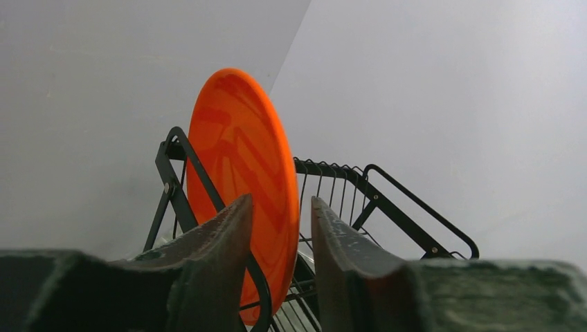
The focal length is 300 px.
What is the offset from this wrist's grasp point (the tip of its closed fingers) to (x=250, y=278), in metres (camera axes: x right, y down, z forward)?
(-0.015, 0.038, 0.000)

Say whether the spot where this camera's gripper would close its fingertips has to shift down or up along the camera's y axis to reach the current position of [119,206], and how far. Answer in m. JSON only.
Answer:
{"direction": "down", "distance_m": 0.029}

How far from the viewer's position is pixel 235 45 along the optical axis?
0.406 meters

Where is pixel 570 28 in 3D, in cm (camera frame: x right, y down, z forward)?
(41.4, -20.8, 44.1)

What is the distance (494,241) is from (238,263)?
59.7 centimetres

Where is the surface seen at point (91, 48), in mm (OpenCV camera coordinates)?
(-155, -92, 227)

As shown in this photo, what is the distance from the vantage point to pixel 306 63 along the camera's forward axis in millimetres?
567

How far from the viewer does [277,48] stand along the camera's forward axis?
528 mm

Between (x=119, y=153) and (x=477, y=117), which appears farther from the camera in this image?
(x=477, y=117)

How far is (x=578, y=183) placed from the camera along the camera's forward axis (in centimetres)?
48.7

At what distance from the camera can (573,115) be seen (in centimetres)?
46.6

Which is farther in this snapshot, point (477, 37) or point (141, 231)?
point (477, 37)

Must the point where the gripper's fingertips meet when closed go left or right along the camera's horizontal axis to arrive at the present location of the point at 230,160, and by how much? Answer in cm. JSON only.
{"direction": "left", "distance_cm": 3.6}

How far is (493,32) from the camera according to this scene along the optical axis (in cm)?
46.9

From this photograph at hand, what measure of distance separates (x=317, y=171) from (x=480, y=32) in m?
0.360

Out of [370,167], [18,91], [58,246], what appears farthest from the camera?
[370,167]

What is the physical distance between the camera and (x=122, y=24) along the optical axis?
24.1 centimetres

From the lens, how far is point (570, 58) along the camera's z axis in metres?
0.450

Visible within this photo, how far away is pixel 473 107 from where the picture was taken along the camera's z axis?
0.504 m

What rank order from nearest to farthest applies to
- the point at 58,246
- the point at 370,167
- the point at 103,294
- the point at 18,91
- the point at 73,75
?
1. the point at 103,294
2. the point at 18,91
3. the point at 73,75
4. the point at 58,246
5. the point at 370,167

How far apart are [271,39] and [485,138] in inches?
15.83

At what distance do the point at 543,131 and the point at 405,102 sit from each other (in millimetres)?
222

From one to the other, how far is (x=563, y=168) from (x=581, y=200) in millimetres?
64

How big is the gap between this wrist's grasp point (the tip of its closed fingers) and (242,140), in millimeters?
60

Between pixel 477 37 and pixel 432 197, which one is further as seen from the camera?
pixel 432 197

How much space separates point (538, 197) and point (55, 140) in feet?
2.225

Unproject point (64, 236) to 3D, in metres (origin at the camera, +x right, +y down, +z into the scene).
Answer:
(-0.232, 0.069, 0.299)
